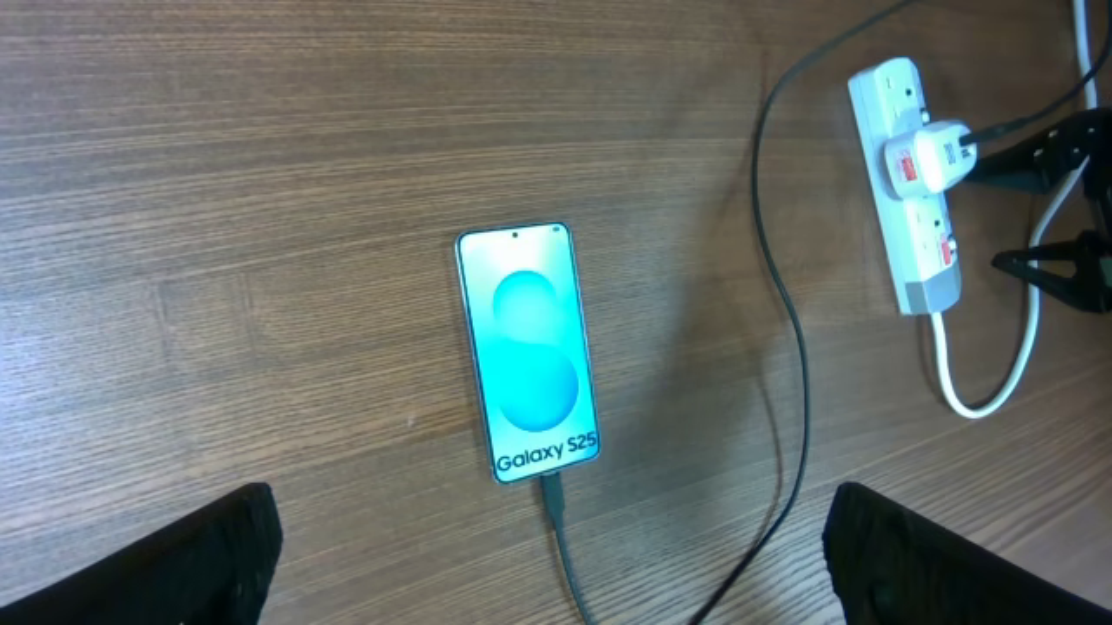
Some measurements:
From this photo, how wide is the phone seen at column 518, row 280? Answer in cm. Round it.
Roughly 7 centimeters.
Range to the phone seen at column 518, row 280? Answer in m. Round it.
It's 0.33 meters away.
